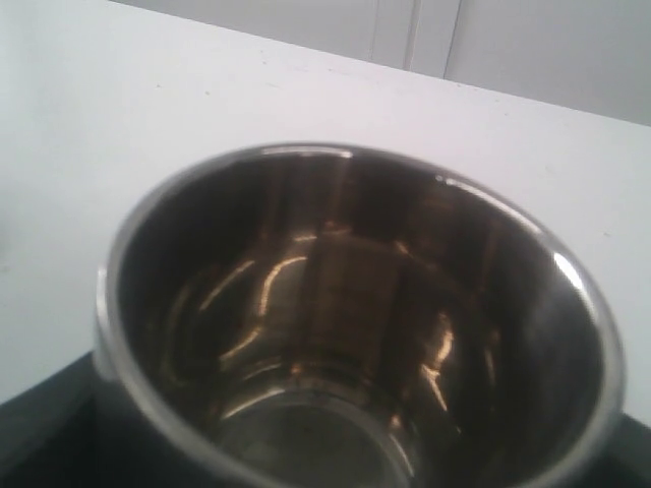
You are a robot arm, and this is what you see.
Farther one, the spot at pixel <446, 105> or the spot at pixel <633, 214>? the spot at pixel <446, 105>
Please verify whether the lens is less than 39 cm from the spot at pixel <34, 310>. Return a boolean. true
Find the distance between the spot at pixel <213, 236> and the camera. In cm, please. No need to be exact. 10 cm
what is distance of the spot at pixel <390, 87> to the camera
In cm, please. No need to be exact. 33 cm
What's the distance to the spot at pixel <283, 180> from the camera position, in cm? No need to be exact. 11 cm
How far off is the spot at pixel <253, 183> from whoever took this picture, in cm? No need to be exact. 10 cm
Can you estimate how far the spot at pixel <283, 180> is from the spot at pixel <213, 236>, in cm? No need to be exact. 2 cm
